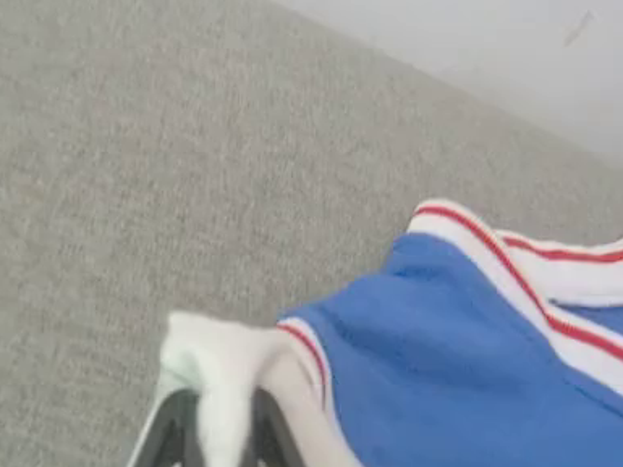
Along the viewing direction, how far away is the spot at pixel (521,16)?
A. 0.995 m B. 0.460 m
B
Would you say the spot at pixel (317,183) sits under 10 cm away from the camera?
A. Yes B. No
B
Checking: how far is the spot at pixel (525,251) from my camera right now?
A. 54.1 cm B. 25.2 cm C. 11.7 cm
B
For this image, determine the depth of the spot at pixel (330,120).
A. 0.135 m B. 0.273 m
B
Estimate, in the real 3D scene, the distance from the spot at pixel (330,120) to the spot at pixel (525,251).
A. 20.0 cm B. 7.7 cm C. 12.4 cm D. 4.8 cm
B
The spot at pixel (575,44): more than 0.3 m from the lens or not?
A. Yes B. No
A
